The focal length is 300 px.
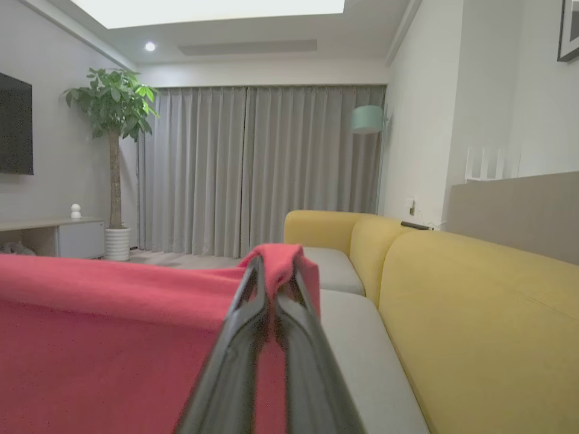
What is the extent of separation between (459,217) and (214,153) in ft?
9.381

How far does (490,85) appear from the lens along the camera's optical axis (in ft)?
4.867

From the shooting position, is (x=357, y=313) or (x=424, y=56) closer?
(x=357, y=313)

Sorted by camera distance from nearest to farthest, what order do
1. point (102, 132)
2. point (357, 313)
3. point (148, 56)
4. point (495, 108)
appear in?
point (357, 313) → point (495, 108) → point (102, 132) → point (148, 56)

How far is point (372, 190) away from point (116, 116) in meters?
2.756

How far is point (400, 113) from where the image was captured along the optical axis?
2.628 meters

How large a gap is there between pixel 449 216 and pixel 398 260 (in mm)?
524

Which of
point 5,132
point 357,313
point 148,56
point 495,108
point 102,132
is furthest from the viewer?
point 148,56

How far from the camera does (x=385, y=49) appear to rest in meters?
3.147

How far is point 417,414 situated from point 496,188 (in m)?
0.874

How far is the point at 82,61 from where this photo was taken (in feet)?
9.169

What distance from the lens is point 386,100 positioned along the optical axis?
10.813ft

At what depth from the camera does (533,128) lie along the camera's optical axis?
1.322 metres

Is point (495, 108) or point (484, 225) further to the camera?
point (495, 108)

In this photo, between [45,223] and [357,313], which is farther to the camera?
[45,223]

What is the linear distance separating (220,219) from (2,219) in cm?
203.7

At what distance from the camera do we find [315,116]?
346.2 cm

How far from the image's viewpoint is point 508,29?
1.468 m

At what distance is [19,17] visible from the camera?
2.139 m

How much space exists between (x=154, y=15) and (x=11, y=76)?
1246mm

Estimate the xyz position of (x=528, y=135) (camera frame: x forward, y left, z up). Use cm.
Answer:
(135.3, -103.5, 35.3)

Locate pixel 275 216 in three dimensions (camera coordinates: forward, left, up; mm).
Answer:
(3546, 165, 0)

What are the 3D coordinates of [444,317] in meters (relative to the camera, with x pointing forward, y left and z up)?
(0.687, -0.356, -0.232)
